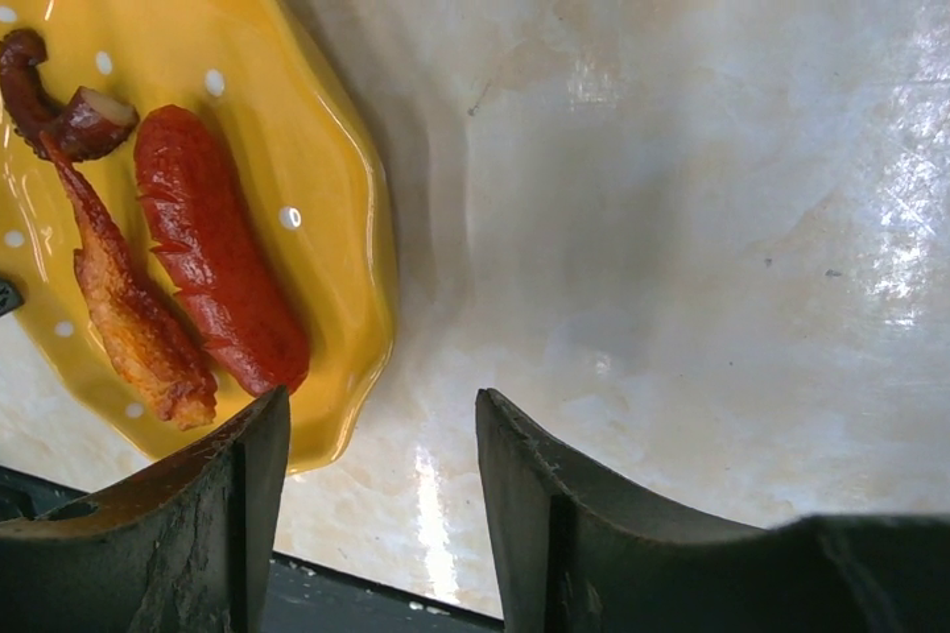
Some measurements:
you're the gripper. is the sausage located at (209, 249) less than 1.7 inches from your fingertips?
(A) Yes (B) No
B
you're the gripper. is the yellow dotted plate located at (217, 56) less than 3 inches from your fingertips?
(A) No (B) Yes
A
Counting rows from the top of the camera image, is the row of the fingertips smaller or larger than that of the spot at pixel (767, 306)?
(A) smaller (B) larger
B
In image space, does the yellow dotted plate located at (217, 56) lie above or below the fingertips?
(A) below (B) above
B
